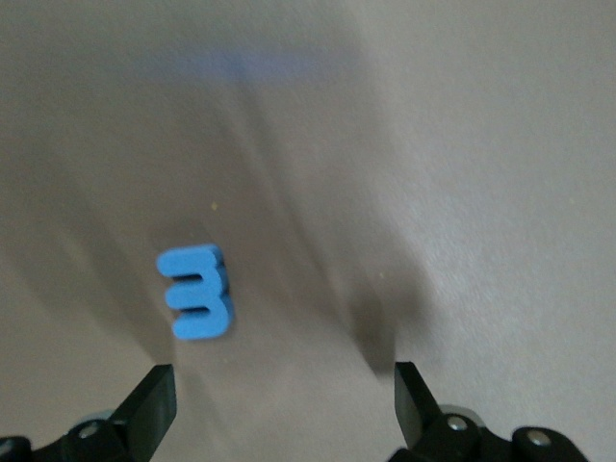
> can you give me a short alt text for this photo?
a blue, curvy letter-like piece lies on a pale surface in front of two black gripper fingers.
> Find the distance between the blue m-shaped letter located at (196, 293) and the camera. Report lengths in m. Use a full sentence.
From the viewpoint of this photo, the blue m-shaped letter located at (196, 293) is 0.146 m away.
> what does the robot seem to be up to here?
it looks like the open gripper is lining up to pick up the small blue piece, though it hasn't touched it yet.
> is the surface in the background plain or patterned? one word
plain
